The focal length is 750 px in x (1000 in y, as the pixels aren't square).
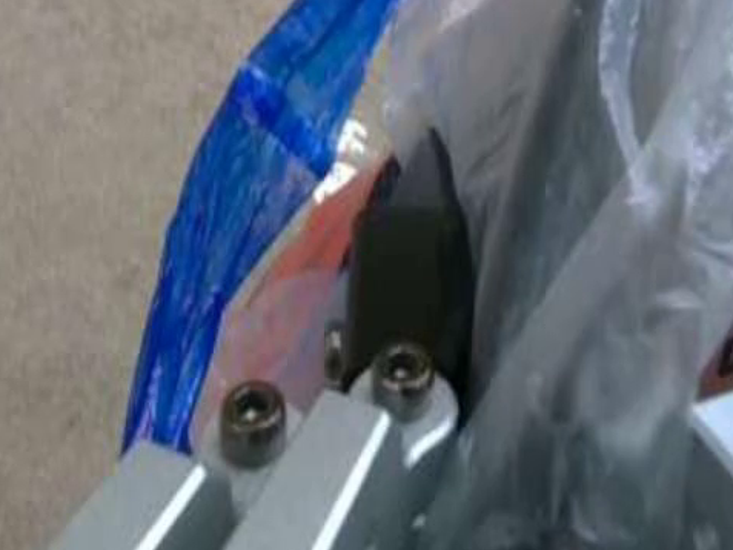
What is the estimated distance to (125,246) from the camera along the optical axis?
15.59 inches

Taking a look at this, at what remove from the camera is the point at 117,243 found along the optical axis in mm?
395

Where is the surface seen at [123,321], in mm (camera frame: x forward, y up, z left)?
(390, -17, 123)

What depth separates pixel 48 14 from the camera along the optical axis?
40.2 centimetres

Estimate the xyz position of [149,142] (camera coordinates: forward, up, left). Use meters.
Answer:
(0.409, 0.055, 0.117)

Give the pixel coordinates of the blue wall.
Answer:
[275,146]

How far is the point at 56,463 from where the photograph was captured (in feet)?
1.217

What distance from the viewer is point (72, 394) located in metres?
0.377

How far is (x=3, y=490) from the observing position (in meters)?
0.363

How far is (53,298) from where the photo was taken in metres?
0.381

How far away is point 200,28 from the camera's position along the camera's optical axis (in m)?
0.429

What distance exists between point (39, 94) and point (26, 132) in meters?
0.017
